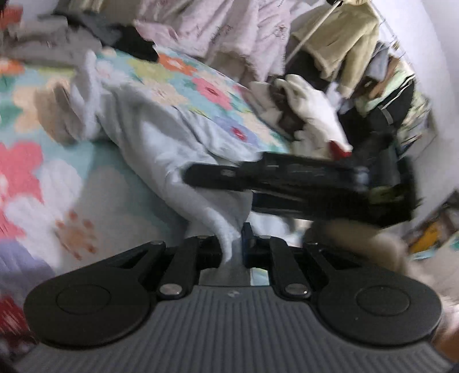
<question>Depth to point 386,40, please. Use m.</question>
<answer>1.024 meters</answer>
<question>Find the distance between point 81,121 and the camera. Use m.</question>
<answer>0.208 meters</answer>
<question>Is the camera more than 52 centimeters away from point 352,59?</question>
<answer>yes</answer>
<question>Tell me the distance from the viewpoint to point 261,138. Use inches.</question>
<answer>25.0 inches</answer>
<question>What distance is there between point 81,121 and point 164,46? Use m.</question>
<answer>0.725 meters</answer>
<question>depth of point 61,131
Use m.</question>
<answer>0.217 meters</answer>
